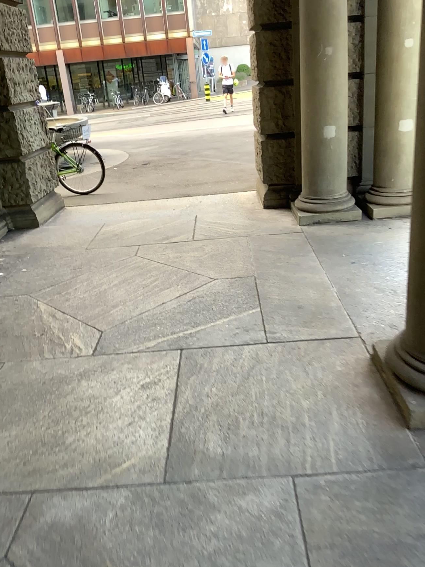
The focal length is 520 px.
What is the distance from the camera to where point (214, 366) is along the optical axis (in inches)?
108

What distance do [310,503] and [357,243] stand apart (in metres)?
2.76

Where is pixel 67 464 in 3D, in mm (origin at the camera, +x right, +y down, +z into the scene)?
(-586, 731, 2143)

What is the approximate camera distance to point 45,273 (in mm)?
4263

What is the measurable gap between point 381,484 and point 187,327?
1546 mm

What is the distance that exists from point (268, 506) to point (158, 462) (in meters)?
0.49

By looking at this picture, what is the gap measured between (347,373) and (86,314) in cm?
174

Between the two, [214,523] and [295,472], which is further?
[295,472]

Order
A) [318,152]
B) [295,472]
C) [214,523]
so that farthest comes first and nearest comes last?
[318,152], [295,472], [214,523]

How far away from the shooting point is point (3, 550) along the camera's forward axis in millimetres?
1778

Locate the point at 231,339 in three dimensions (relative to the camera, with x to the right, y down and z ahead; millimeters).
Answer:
(111, 318, 2989)

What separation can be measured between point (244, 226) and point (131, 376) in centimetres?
251

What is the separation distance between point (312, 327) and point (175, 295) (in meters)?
1.04

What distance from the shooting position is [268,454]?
2.09 metres

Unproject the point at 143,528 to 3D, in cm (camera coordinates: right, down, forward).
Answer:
(-24, 84, 182)

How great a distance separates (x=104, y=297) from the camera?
368cm

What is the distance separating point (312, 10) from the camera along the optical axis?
4.39 meters

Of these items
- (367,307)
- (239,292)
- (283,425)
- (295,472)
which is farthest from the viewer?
(239,292)

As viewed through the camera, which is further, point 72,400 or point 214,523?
point 72,400

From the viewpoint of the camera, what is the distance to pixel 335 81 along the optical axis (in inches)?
180

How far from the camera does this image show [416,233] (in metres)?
2.08

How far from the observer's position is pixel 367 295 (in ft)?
10.9

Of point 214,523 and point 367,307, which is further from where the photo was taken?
point 367,307
